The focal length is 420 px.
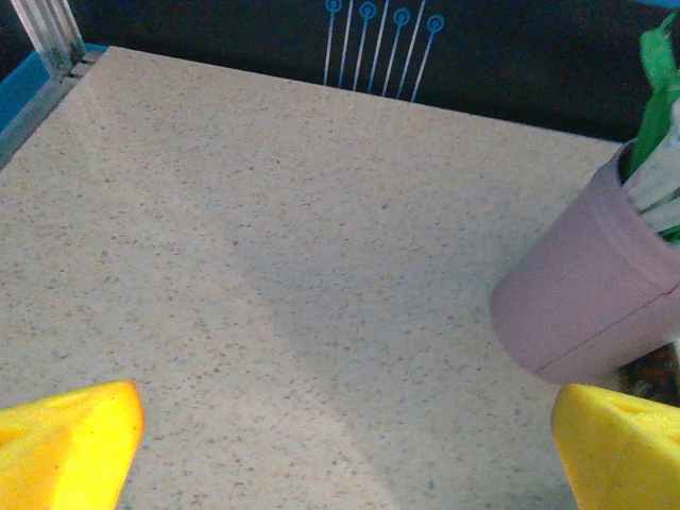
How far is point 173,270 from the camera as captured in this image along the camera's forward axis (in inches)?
12.98

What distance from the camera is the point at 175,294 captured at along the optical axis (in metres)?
0.32

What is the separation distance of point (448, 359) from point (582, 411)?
24.3cm

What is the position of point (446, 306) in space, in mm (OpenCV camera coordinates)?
(88, 43, 342)

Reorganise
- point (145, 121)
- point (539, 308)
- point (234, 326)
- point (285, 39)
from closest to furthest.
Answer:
1. point (539, 308)
2. point (234, 326)
3. point (145, 121)
4. point (285, 39)

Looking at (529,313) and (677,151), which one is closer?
(677,151)

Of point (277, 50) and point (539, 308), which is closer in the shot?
point (539, 308)

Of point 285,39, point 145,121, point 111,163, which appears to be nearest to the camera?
point 111,163

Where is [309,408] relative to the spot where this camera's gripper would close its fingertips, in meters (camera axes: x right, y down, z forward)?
(-0.022, 0.072, 0.190)

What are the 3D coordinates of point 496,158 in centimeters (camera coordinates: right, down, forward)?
(17.4, -10.6, 45.8)

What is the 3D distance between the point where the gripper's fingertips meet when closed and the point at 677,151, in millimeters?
176

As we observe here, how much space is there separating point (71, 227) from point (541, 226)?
1.402 ft

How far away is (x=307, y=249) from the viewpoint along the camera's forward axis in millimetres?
357

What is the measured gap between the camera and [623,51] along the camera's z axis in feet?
1.44

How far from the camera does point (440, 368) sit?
12.27 inches

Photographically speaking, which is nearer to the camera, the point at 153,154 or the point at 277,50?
the point at 153,154

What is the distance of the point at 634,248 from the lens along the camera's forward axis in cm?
20.7

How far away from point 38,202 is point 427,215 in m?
0.34

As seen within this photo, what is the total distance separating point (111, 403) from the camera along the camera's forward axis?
8.2 centimetres

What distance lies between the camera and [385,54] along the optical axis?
18.63 inches

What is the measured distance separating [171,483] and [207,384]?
0.06 metres

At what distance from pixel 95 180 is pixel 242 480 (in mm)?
288

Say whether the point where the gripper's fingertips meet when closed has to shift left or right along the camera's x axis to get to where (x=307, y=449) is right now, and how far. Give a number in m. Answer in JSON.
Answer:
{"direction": "left", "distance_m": 0.022}

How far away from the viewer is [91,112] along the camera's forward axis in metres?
0.42

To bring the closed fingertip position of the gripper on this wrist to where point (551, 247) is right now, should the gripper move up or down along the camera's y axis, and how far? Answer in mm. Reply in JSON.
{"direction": "up", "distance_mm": 39}

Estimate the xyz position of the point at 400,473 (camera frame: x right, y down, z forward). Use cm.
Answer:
(3.9, 14.2, 26.7)

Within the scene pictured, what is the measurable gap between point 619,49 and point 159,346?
1.751ft
